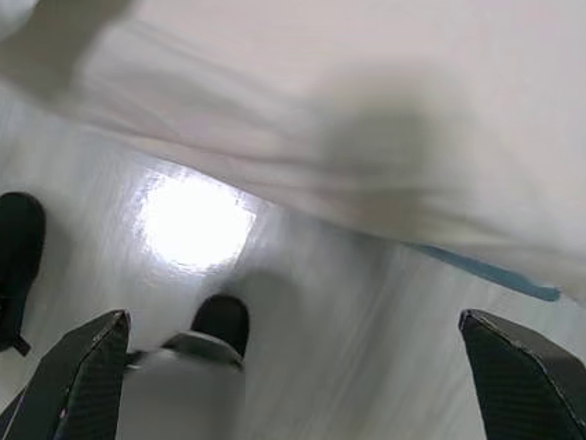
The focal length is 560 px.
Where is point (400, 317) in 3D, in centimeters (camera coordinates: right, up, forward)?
(12.4, -11.5, 66.2)

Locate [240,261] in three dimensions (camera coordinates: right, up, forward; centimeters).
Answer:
(-6.2, -4.9, 65.4)

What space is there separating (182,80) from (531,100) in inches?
6.73

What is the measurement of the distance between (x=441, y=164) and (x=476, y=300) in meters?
0.41

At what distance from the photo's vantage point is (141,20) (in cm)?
26.4

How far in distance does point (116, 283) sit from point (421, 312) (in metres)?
0.36

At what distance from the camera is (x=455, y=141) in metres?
0.29

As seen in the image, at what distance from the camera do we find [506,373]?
9.6 cm

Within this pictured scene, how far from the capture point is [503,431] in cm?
9.6

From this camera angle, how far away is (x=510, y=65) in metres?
0.28

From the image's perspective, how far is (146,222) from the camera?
0.64m

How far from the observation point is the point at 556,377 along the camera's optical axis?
0.08 metres

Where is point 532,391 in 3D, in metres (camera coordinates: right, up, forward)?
(0.036, -0.026, 0.087)

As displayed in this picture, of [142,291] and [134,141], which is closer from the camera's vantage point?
[134,141]

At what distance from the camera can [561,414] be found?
0.08 meters

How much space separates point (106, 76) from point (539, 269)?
0.851 feet

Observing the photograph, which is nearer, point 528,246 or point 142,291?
point 528,246

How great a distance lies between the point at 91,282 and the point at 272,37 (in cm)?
47.4

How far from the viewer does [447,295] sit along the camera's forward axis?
663mm

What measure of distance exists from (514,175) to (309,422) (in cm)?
45.6

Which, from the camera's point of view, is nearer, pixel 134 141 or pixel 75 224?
pixel 134 141
